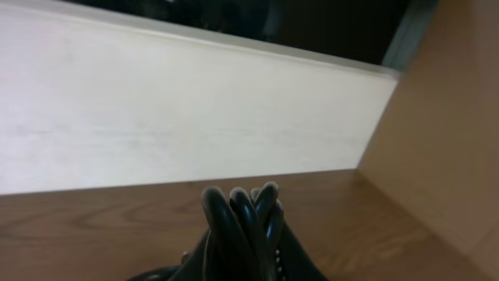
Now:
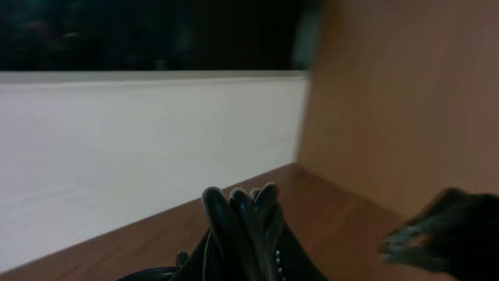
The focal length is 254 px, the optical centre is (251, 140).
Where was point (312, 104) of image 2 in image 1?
[395, 110]
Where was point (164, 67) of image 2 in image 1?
[244, 35]
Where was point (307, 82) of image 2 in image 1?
[396, 83]
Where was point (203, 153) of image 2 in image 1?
[262, 132]
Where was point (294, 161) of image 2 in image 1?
[357, 167]
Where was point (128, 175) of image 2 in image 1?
[185, 134]
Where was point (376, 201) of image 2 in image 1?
[449, 240]
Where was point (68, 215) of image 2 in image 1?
[125, 156]
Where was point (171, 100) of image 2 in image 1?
[242, 69]
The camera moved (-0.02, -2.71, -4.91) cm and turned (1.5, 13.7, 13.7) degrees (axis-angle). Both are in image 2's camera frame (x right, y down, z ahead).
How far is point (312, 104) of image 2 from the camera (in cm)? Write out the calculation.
Same point in image 1: (395, 110)
Lens distortion: small
Corrected for the turn = (395, 110) rotated by (-1.5, -13.7, -13.7) degrees = (314, 96)
Shift in y = 96 − 104 = -8 px, too small to triangulate
Estimated depth ≈ 99.6 cm
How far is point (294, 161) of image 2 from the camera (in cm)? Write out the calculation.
Same point in image 1: (357, 167)
Lens distortion: small
Corrected for the turn = (357, 167) rotated by (-1.5, -13.7, -13.7) degrees = (295, 154)
Shift in y = 154 − 161 = -7 px, too small to triangulate
Estimated depth ≈ 110.4 cm
